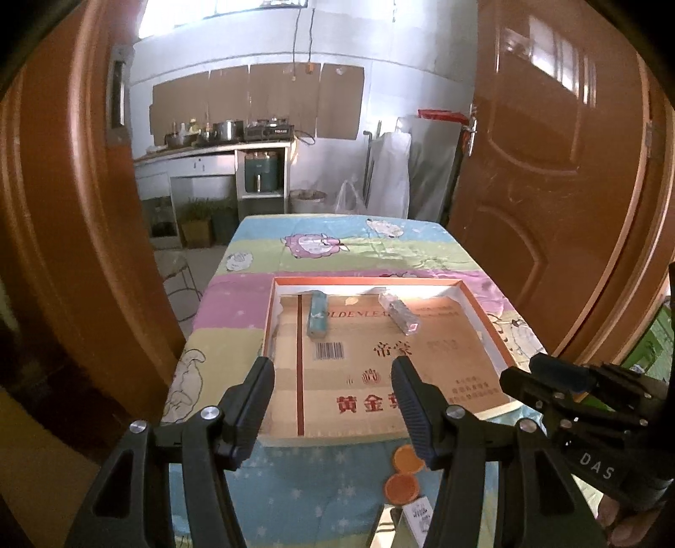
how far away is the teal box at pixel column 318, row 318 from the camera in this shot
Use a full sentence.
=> Relative to the camera, the teal box at pixel column 318, row 318 sits at a depth of 32.2 centimeters.
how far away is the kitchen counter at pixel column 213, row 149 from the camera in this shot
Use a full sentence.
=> Relative to the camera, the kitchen counter at pixel column 213, row 149 sits at a depth of 129.1 centimeters.
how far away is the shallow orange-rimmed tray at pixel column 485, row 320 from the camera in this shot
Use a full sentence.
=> Relative to the camera, the shallow orange-rimmed tray at pixel column 485, row 320 sits at a depth of 32.6 centimeters.
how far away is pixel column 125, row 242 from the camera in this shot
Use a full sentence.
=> Relative to the camera, pixel column 125, row 242 sits at a depth of 16.9 centimeters.
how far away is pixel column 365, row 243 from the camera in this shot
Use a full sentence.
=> Relative to the camera, pixel column 365, row 243 sits at a depth of 53.3 centimeters.
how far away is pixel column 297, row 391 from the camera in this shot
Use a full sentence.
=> Relative to the camera, pixel column 297, row 391 sits at a depth of 25.2 centimeters.
